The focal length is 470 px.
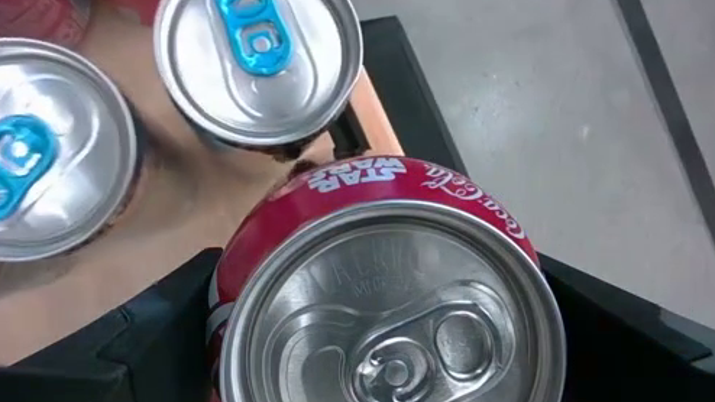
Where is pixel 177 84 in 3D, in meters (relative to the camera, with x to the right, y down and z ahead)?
(-0.046, -0.029, 0.116)

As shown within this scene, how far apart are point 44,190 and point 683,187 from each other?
5.428 ft

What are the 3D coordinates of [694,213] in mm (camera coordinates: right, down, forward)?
(987, 36, 1404)

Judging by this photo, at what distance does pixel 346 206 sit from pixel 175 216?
0.615 ft

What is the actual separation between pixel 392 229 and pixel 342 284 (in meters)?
0.012

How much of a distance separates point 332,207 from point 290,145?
0.051m

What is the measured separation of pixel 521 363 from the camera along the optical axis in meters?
0.081

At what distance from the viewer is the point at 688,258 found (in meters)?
1.393

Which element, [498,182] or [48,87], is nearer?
[48,87]

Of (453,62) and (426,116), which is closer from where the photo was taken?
(426,116)

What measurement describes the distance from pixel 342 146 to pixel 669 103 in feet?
4.850

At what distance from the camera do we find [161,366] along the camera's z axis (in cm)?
6.9

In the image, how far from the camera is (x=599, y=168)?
4.404 feet

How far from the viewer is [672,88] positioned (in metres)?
1.408

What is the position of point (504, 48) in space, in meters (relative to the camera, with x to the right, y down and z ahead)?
(0.402, -0.420, 1.295)

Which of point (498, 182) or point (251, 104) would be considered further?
point (498, 182)

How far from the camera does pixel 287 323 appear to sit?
0.254 ft

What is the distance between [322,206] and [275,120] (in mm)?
48

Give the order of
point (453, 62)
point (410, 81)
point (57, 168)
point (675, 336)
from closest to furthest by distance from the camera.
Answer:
point (675, 336), point (57, 168), point (410, 81), point (453, 62)

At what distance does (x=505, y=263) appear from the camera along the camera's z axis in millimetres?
81

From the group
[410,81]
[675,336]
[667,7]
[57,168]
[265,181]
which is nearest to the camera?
[675,336]

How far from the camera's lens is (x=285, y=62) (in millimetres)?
121

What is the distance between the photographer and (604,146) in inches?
53.10
